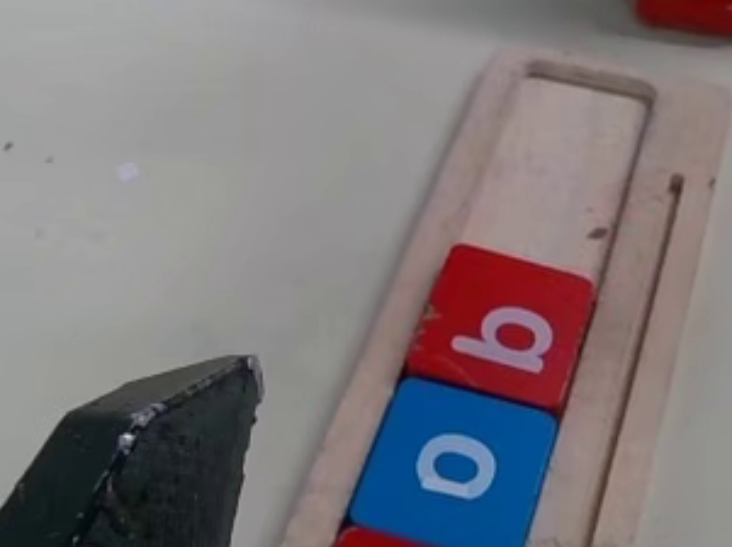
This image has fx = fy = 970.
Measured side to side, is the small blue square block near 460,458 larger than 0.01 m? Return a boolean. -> True
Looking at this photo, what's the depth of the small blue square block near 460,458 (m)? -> 0.176 m.
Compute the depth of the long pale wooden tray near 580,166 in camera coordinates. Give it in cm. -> 22.0 cm.
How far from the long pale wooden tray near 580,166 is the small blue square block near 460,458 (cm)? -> 7.9 cm.
